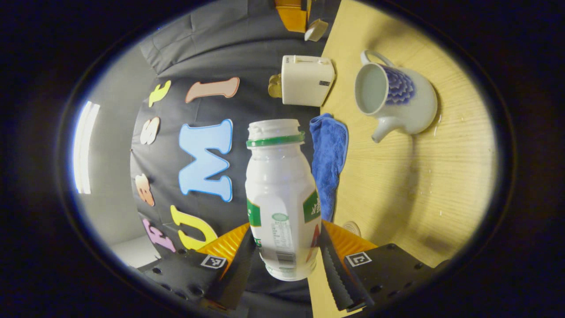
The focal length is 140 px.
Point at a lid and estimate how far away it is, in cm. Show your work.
Location: (275, 131)
Edges: (249, 134), (298, 130)
Apparent size = √((298 - 249)² + (134 - 130)²) = 49 px
Physical size ≈ 3.1 cm
Distance from the camera = focal length × physical size / apparent size = 140 × 3.1 / 49 = 8.9 cm
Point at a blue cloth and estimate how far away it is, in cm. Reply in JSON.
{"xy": [330, 135], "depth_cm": 38.3}
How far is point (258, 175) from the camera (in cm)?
8.5
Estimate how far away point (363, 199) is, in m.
0.23
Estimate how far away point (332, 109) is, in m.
0.40
